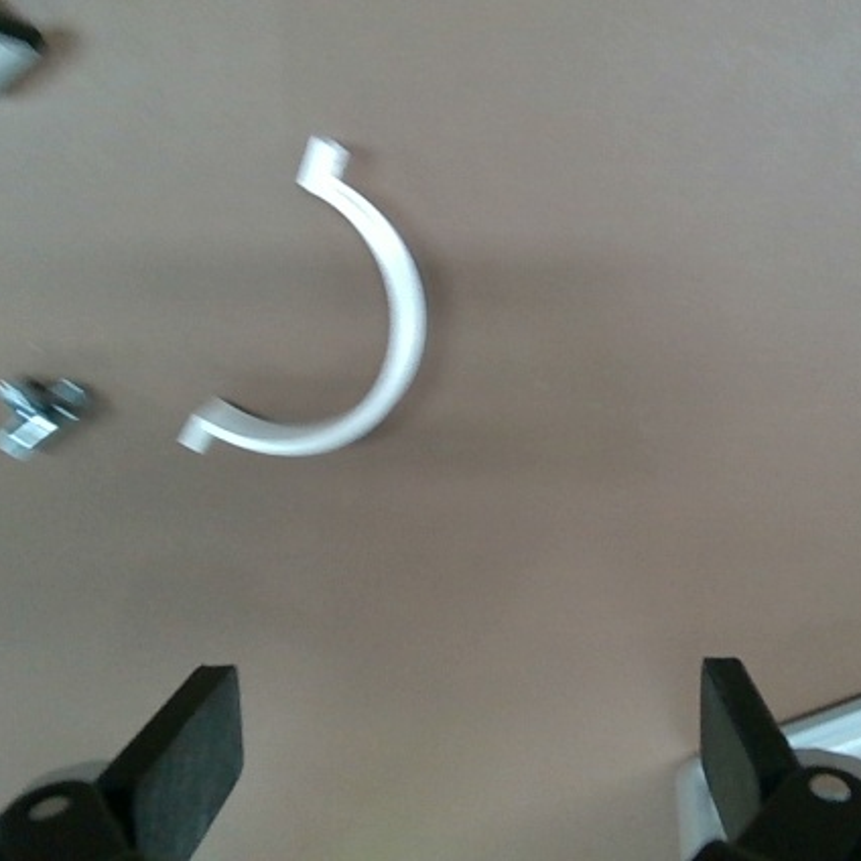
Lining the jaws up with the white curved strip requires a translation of 165 millimetres to the left and 14 millimetres up.
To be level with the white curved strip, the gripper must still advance 286 millimetres.
